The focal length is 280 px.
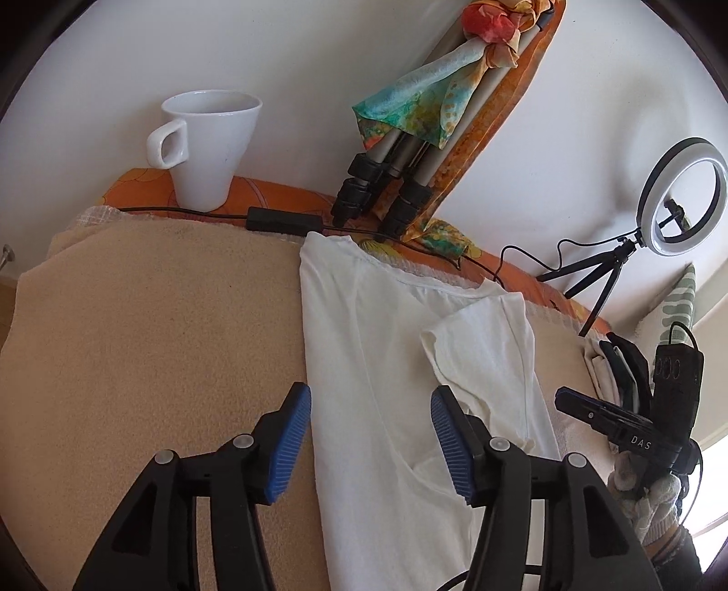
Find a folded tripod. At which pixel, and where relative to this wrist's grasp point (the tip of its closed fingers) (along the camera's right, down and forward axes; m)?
(410,198), offset (0.039, -0.139, 0.106)

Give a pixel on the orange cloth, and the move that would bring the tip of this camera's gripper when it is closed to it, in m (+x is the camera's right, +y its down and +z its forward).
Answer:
(281, 193), offset (-0.090, -0.160, 0.132)

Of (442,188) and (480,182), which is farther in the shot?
(480,182)

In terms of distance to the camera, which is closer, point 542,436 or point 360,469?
point 360,469

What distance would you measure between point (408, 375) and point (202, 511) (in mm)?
152

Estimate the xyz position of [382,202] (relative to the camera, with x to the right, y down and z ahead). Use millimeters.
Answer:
(14, -110, 259)

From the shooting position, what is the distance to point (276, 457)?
0.070 metres

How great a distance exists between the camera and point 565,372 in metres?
0.299

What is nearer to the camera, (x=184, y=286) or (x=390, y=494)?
(x=390, y=494)

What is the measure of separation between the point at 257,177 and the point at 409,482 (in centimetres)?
30.8

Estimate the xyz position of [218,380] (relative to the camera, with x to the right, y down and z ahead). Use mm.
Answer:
(-82, 36, 134)

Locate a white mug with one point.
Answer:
(206, 145)

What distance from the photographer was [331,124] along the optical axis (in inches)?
8.77

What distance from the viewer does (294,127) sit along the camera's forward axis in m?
0.219

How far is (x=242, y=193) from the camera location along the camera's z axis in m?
0.239

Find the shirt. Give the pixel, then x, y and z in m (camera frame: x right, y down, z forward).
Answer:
(391, 364), at (0.016, 0.034, 0.184)

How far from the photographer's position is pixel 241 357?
0.484 feet

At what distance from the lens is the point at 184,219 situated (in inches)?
6.94

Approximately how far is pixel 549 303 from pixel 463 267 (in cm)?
22.6

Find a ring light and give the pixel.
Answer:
[682,195]

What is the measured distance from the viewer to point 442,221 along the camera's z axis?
32.6cm

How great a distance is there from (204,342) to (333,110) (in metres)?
0.227
